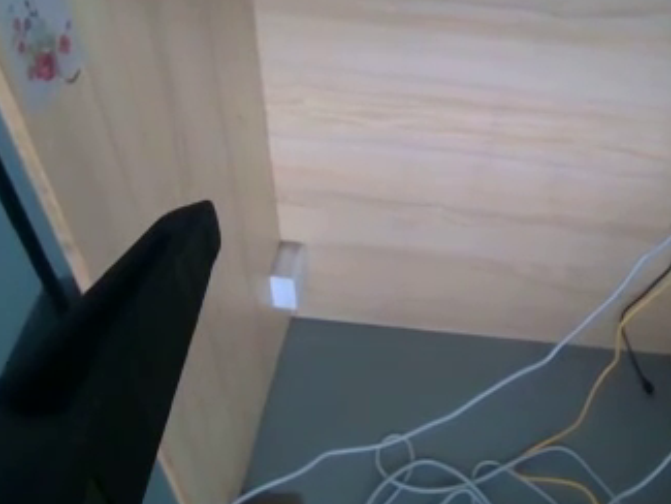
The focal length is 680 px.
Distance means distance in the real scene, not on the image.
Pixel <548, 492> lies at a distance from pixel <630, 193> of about 51 cm.
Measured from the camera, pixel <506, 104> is 96 cm away.
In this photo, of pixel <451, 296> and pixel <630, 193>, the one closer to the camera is pixel <630, 193>.
